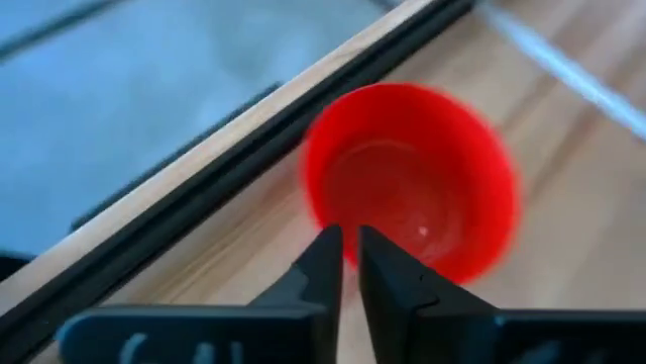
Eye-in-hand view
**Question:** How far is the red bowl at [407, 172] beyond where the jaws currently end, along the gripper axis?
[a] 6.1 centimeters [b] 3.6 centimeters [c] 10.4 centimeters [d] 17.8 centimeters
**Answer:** c

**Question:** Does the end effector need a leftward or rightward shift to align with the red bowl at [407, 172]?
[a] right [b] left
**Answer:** a

